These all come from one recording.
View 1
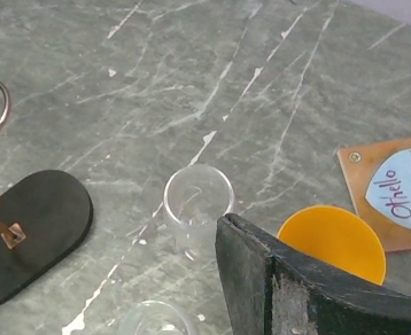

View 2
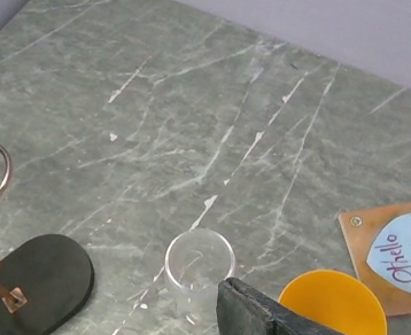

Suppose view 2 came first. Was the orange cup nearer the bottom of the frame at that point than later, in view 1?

yes

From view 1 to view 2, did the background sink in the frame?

yes

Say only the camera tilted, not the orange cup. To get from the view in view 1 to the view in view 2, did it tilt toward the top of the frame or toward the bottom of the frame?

toward the top of the frame

